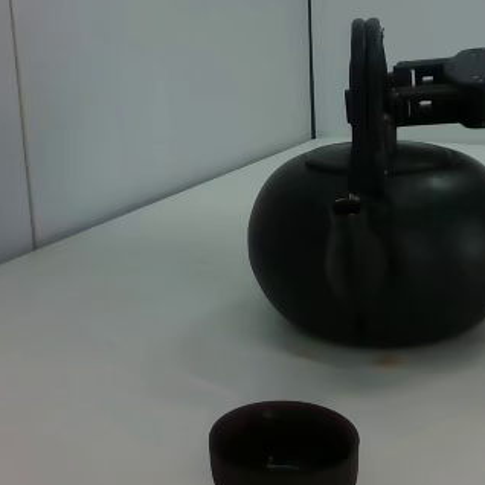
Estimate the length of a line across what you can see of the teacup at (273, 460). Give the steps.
Actual size ≈ 4.9 cm
Edge pixels: (211, 460), (357, 460)
Apparent size = 357 - 211 = 146 px
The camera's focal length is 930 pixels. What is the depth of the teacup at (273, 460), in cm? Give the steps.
Distance = focal length × actual size / apparent size = 930 × 4.9 / 146 = 31.2 cm
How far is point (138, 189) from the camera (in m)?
0.76
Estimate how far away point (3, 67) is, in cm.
63.4
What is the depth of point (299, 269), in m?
0.44
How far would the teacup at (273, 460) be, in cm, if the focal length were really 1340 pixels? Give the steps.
Distance = focal length × actual size / apparent size = 1340 × 4.9 / 146 = 45.0 cm
